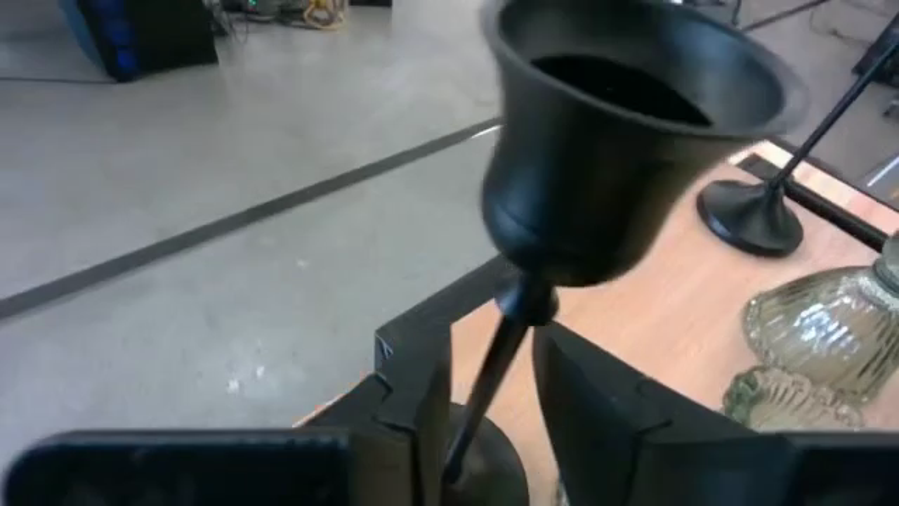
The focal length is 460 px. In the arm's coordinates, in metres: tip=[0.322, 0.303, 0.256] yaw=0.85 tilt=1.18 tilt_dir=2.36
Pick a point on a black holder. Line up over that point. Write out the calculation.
Black holder: pixel (747, 217)
Spot straight below the gripper: (455, 457)
Offset right in the picture ≈ 0.190 m
Offset up in the picture ≈ 0.164 m
Picture right, in the arm's axes = (cos(yaw), sin(yaw)) = (cos(0.85), sin(0.85)) = (0.660, 0.751)
Picture up, in the arm's axes = (-sin(yaw), cos(yaw)) = (-0.751, 0.660)
Move = offset right × picture right + offset up × picture up = 0.190 × (0.660, 0.751) + 0.164 × (-0.751, 0.660) = (0.002, 0.251) m
New position = tip + move = (0.322, 0.303) + (0.002, 0.251) = (0.324, 0.554) m
Length of the move = √(0.002² + 0.251²) = 0.251 m
Lined up before moving (within 0.02 m)? 0.251 ≥ 0.02, so no
